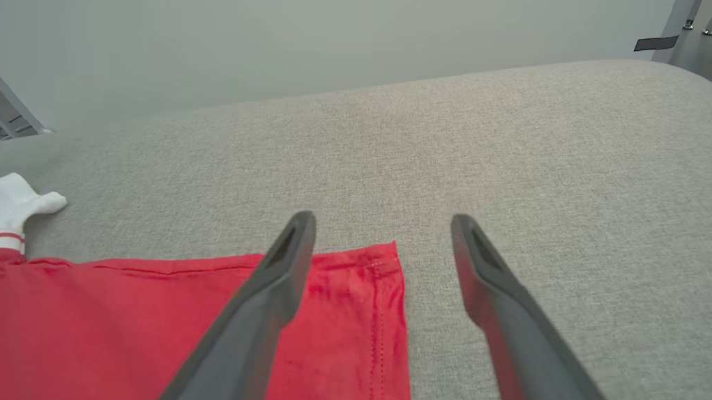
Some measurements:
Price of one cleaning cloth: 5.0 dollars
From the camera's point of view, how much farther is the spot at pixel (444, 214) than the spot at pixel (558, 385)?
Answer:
about 0.162 metres
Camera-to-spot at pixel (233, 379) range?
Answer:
about 0.061 metres
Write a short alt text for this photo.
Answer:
Two dark gripper fingers reach over a speckled grey surface with a cloth lying on it.
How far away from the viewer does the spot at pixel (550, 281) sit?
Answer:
about 0.179 metres
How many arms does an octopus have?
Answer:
An octopus has eight arms.
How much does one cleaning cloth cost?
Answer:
One cleaning cloth costs 5.0 dollars.
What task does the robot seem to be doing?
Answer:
Probably handling or folding a cloth.
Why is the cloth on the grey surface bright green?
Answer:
The cloth isn't green; it is red.
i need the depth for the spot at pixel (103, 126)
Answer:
about 0.411 metres
